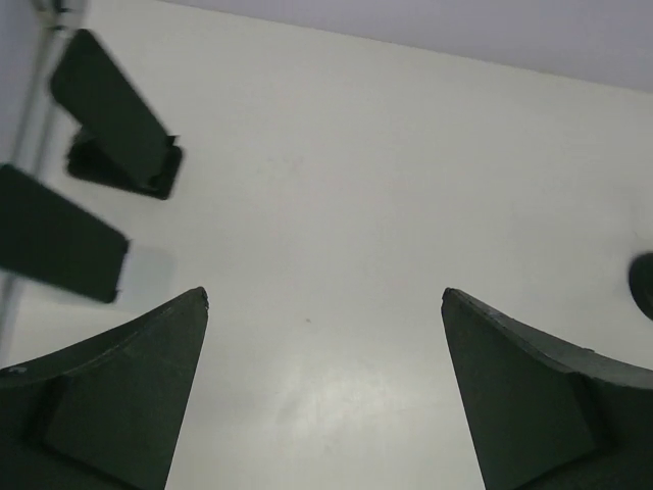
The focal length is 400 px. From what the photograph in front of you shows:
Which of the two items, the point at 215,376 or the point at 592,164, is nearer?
the point at 215,376

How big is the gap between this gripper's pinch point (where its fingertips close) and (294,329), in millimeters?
306

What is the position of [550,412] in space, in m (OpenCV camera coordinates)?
(0.043, 0.031, 0.077)

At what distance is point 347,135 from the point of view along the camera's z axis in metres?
0.537

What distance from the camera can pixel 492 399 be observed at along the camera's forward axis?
10.4cm

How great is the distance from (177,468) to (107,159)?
0.334m

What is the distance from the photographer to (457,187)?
552 millimetres

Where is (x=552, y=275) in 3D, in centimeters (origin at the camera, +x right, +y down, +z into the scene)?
(30.6, 3.2, 54.3)

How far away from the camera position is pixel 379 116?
0.558 m

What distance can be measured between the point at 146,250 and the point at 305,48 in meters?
0.356

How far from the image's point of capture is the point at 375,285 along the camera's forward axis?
48.2cm

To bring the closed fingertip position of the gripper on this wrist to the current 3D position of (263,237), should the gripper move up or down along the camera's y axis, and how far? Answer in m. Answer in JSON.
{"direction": "up", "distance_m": 0.033}

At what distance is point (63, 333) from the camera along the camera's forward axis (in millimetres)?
394

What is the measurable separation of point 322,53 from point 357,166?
18.3cm

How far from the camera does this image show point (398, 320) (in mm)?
476

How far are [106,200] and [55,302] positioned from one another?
11.9 centimetres

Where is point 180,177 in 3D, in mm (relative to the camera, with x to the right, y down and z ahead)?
(-175, -87, 469)

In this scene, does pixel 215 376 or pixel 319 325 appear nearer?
pixel 215 376

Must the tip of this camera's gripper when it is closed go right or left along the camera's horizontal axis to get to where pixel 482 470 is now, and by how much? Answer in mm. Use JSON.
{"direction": "right", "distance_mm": 45}

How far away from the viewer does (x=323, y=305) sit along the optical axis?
46.1cm

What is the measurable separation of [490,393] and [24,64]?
2.055 ft

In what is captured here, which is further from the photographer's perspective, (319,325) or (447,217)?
(447,217)

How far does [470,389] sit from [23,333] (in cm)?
43.6

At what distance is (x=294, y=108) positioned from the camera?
53.1 centimetres

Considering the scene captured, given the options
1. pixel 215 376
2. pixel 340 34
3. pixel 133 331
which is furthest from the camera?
pixel 340 34

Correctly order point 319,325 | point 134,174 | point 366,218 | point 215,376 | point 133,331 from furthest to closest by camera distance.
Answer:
point 366,218, point 319,325, point 215,376, point 134,174, point 133,331

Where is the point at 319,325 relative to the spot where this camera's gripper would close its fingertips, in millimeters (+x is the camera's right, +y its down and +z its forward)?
(-9, 66, 304)
